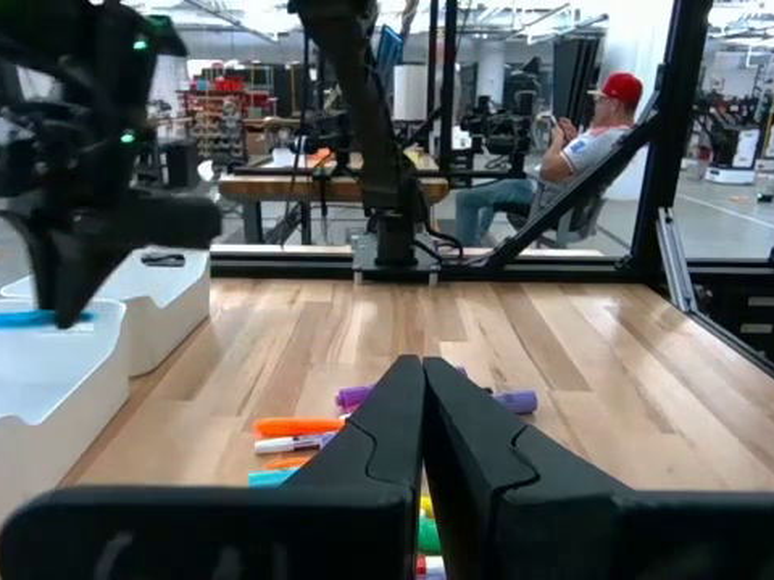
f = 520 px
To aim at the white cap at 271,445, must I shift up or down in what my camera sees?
Down
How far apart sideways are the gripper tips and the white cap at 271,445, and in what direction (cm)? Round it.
Left: 9 cm
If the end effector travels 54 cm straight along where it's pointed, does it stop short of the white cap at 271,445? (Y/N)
N
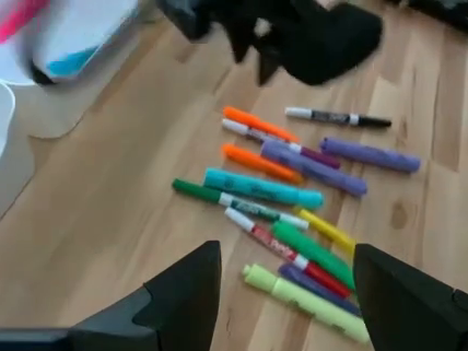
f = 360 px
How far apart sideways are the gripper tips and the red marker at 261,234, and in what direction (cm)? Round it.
Left: 1 cm
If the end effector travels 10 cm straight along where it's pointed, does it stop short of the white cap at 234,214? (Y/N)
Y
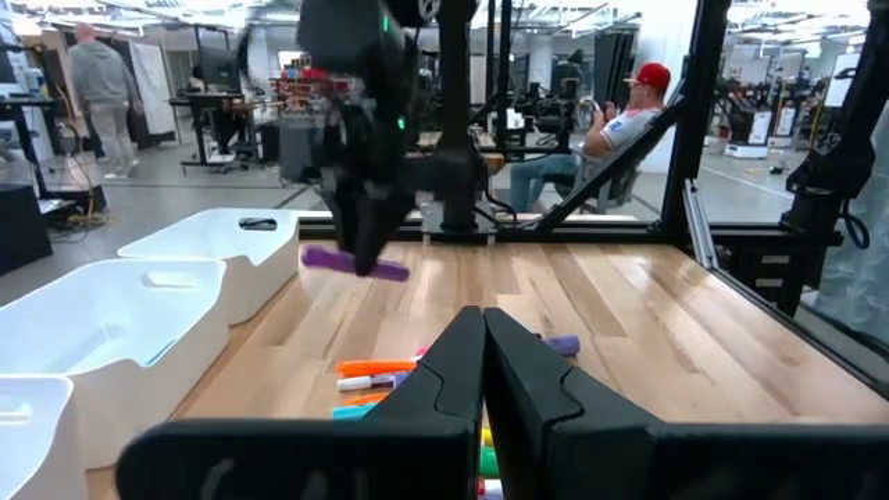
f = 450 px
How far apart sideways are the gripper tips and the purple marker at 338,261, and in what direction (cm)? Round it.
Left: 11 cm
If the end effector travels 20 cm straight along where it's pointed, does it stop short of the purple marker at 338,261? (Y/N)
Y
